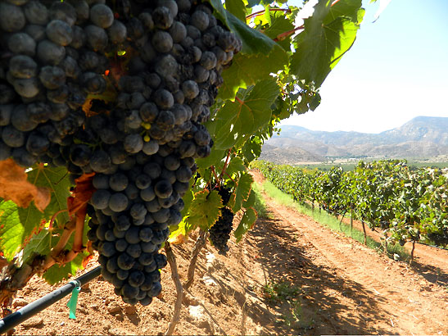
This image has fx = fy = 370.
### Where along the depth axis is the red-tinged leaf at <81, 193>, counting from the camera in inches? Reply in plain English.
The picture puts the red-tinged leaf at <81, 193> at a depth of 14.7 in.

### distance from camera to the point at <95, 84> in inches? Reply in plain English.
The point at <95, 84> has a depth from the camera of 12.6 in.

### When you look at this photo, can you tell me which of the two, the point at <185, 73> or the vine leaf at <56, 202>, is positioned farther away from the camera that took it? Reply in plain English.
Checking the point at <185, 73> against the vine leaf at <56, 202>, the farther from the camera turns out to be the vine leaf at <56, 202>.

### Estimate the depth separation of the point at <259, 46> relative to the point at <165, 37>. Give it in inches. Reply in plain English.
Taking the point at <165, 37> as the reference, the point at <259, 46> is farther away by 2.8 in.

